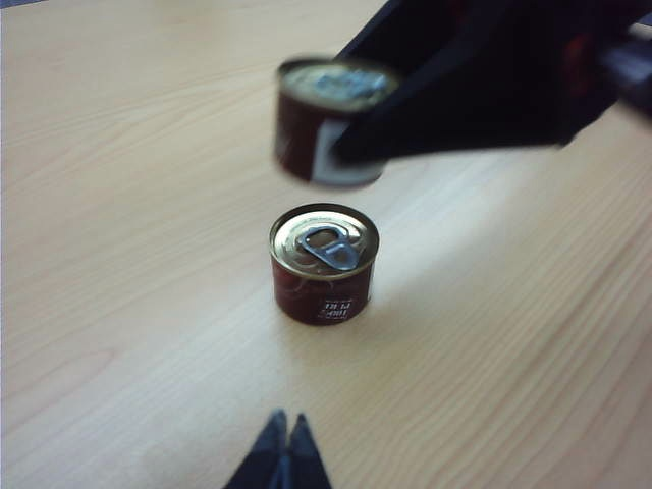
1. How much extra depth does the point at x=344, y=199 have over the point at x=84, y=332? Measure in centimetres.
by 8.5 cm
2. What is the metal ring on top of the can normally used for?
Pulling the lid open
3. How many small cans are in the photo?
There are two small cans.
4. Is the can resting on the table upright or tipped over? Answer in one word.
Upright
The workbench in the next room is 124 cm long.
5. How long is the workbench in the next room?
124 cm
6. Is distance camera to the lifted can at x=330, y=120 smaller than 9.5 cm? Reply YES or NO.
NO.
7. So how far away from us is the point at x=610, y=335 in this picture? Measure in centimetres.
The point at x=610, y=335 sits about 23.9 cm away.
